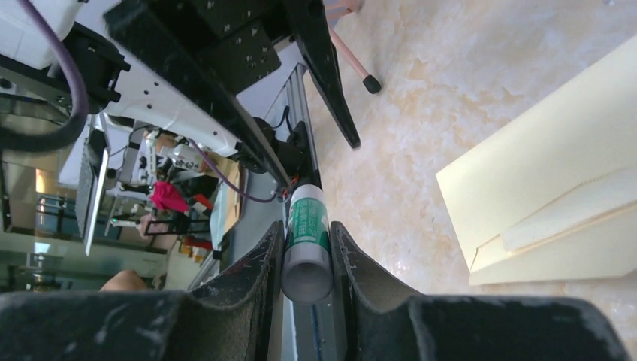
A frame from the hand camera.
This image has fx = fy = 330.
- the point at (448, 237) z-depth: 32 cm
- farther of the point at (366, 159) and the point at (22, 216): the point at (22, 216)
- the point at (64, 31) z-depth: 30 cm
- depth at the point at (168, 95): 47 cm
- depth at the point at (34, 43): 32 cm
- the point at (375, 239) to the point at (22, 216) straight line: 553 cm
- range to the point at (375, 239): 42 cm
